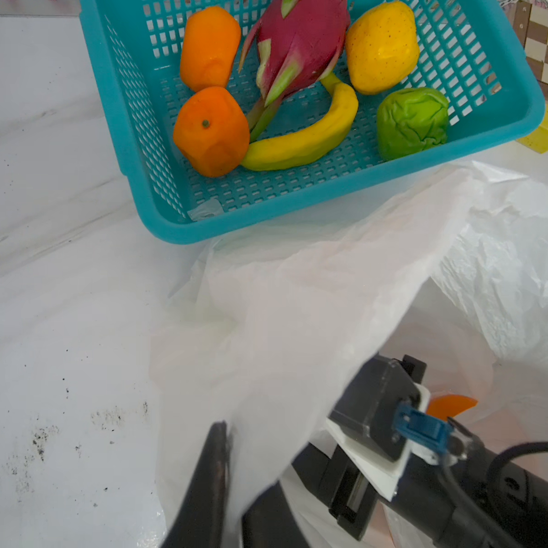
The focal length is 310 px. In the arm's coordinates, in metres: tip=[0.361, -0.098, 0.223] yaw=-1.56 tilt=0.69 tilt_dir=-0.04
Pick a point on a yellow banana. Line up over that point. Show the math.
Yellow banana: pixel (308, 138)
Where the gripper would land: (220, 373)
Offset right in the image ~ 0.089 m
Offset up in the image ~ 0.220 m
Image right, in the arm's axes = (cos(yaw), sin(yaw)) = (cos(-1.56), sin(-1.56)) = (0.011, -1.000)
Image up, in the arm's axes = (-sin(yaw), cos(yaw)) = (1.000, 0.011)
Move = offset right * image right + offset up * image up = 0.089 * (0.011, -1.000) + 0.220 * (1.000, 0.011) = (0.221, -0.087) m
New position = tip + move = (0.361, -0.098) + (0.221, -0.087) = (0.582, -0.185) m
Length of the move = sqrt(0.221**2 + (-0.087)**2) = 0.238 m
Lined up before the move (within 0.02 m)? 0.238 >= 0.02, so no
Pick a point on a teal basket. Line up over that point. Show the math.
Teal basket: pixel (317, 193)
Where the gripper would land: (220, 373)
Offset right in the image ~ 0.071 m
Offset up in the image ~ 0.130 m
Image right, in the arm's axes = (cos(yaw), sin(yaw)) = (cos(-1.56), sin(-1.56)) = (0.011, -1.000)
Image up, in the arm's axes = (-sin(yaw), cos(yaw)) = (1.000, 0.011)
Move = offset right * image right + offset up * image up = 0.071 * (0.011, -1.000) + 0.130 * (1.000, 0.011) = (0.131, -0.070) m
New position = tip + move = (0.361, -0.098) + (0.131, -0.070) = (0.492, -0.168) m
Length of the move = sqrt(0.131**2 + (-0.070)**2) = 0.149 m
Lined up before the move (within 0.02 m)? 0.149 >= 0.02, so no
